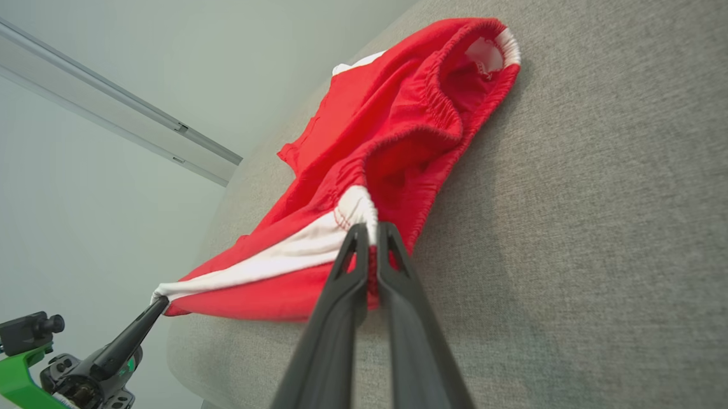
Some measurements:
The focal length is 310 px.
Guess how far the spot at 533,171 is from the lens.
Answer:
6.1 in
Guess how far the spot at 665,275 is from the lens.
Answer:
4.2 in
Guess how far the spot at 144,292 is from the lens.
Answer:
32.8 in
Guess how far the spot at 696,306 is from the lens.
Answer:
3.9 in
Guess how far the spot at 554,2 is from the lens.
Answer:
7.3 in
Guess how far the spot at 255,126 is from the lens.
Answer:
39.0 in
